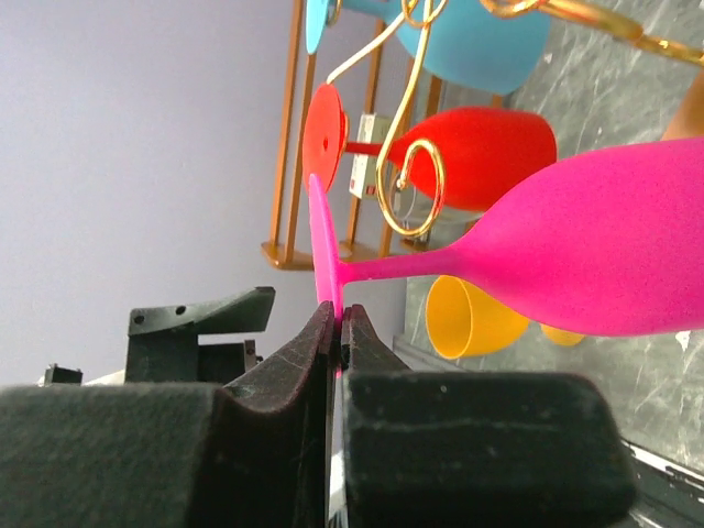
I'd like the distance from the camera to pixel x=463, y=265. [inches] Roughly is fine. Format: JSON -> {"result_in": 7}
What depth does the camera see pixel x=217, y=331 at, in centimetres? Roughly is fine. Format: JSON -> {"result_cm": 32}
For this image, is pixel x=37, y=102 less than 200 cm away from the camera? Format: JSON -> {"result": true}
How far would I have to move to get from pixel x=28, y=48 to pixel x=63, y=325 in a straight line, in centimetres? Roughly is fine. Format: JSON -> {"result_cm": 41}
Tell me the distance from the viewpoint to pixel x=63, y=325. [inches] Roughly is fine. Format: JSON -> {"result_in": 26}
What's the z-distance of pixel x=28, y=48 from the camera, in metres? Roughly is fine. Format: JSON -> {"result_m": 0.61}
